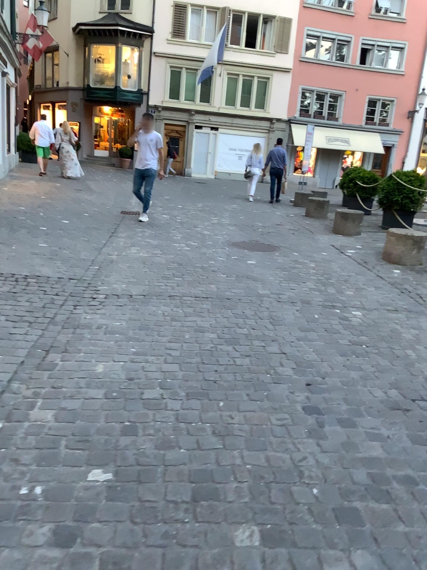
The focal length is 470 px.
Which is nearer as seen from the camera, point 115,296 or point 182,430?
point 182,430

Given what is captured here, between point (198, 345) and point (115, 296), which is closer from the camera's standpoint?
point (198, 345)

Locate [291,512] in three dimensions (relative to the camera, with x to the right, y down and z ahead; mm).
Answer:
(279, 828, 1665)

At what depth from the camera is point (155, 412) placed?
224 centimetres

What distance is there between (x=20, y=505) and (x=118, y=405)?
0.70 metres

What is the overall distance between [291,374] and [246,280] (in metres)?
1.98

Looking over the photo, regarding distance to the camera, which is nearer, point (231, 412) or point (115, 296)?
point (231, 412)

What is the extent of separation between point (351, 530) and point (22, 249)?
4282mm

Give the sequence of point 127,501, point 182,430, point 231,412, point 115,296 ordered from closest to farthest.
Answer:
point 127,501 → point 182,430 → point 231,412 → point 115,296

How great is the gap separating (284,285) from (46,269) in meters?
2.29

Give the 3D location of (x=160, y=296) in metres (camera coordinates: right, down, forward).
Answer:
(-0.45, 0.15, 3.99)

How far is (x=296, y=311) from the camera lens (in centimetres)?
386

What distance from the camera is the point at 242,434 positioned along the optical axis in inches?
83.1

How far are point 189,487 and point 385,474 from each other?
2.65 ft

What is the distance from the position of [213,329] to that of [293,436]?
1.31 meters

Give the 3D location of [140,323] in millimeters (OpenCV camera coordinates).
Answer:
(-522, 317, 3377)

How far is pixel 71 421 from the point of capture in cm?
212

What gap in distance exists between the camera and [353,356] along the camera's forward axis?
3092 mm

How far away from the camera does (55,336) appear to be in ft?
9.98

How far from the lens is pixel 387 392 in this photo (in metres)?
2.64

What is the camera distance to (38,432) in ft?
6.69

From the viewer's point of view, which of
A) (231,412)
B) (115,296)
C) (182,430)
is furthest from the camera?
(115,296)

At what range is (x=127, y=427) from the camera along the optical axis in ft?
6.87
